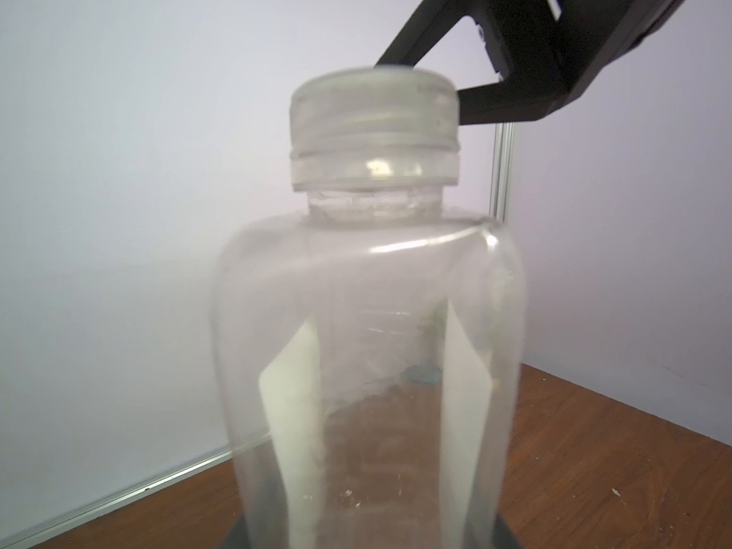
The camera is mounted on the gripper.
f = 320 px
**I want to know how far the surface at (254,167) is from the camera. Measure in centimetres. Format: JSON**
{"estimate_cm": 48.1}

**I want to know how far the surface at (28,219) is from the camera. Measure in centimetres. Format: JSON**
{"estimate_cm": 35.0}

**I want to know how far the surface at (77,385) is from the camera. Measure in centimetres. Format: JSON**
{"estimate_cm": 38.9}

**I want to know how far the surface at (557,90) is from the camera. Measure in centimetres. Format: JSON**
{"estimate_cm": 12.2}

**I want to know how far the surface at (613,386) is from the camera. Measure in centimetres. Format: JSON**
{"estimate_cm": 62.0}

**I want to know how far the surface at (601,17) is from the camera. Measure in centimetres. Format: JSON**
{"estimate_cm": 9.4}

